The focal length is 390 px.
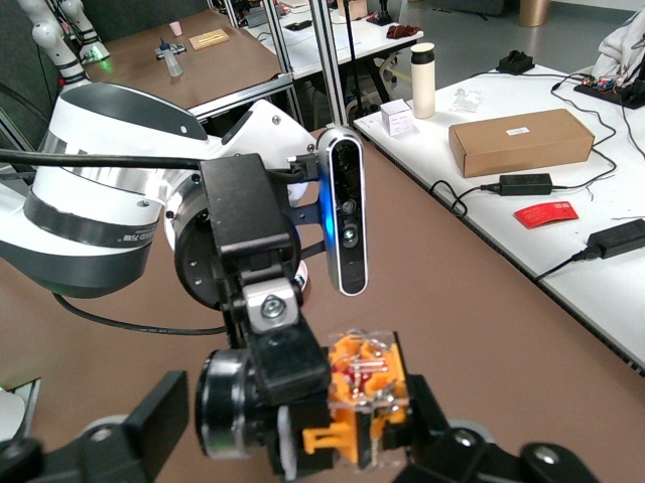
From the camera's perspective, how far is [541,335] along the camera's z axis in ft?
2.060

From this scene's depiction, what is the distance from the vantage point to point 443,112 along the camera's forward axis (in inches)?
49.39

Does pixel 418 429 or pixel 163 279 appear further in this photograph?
pixel 163 279

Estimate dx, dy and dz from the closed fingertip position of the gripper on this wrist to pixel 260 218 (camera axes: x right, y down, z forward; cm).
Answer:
(-1.9, -7.1, 1.7)

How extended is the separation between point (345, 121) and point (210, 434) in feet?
4.125

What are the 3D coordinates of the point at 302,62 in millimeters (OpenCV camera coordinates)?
(-108, -881, 1896)

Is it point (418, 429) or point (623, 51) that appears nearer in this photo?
point (418, 429)

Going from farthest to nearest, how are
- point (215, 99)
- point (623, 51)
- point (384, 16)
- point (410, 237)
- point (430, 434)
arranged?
point (384, 16) > point (215, 99) > point (623, 51) > point (410, 237) > point (430, 434)

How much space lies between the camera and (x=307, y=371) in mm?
132

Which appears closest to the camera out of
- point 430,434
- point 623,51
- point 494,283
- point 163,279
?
point 430,434

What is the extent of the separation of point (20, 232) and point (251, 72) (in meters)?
1.874

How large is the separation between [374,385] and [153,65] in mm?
2751

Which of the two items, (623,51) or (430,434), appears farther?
(623,51)

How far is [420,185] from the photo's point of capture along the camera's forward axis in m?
1.038

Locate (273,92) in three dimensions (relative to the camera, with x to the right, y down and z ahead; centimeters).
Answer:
(-24.4, -71.7, 184.3)

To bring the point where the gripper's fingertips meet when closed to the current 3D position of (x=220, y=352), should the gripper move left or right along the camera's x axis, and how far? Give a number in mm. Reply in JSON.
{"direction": "left", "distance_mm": 32}

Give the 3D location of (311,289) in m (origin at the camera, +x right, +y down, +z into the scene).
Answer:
(-0.027, 0.094, 0.797)

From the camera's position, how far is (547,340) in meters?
0.619

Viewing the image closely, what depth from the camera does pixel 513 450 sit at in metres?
0.516

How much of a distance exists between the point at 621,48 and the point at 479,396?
1435 mm

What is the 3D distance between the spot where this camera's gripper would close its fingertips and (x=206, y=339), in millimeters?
645

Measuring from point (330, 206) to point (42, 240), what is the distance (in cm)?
20.6

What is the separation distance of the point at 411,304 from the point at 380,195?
13.79 inches

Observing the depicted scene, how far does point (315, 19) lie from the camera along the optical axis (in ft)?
3.675

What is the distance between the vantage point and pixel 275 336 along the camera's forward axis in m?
0.147

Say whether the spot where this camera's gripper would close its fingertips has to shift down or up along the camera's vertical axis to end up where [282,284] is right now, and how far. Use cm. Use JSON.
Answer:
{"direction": "up", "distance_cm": 4.3}

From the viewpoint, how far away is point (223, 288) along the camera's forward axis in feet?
0.666
